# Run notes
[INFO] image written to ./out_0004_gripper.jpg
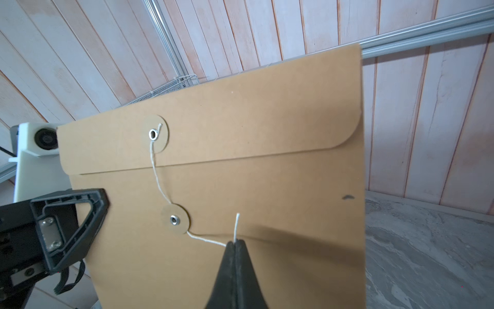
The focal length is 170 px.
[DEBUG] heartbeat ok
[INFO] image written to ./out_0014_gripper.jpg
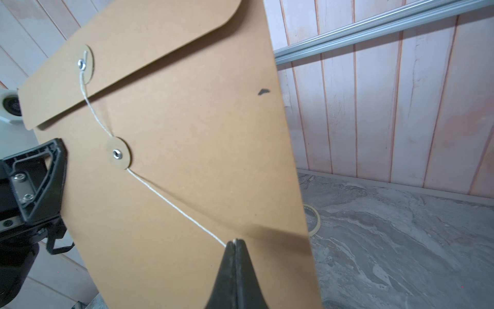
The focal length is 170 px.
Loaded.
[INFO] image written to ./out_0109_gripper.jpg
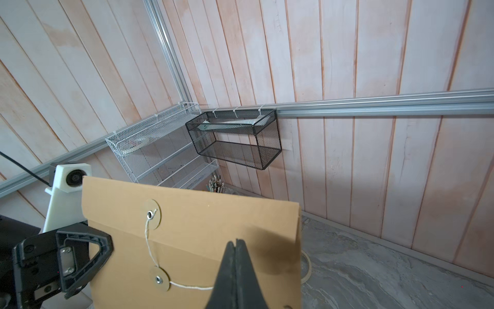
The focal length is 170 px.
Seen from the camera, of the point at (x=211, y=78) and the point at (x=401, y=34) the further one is the point at (x=211, y=78).
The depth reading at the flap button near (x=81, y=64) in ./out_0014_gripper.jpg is 11.8 cm.
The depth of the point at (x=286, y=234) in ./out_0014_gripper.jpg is 9.9 cm.
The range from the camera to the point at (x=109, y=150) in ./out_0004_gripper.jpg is 13.2 cm.
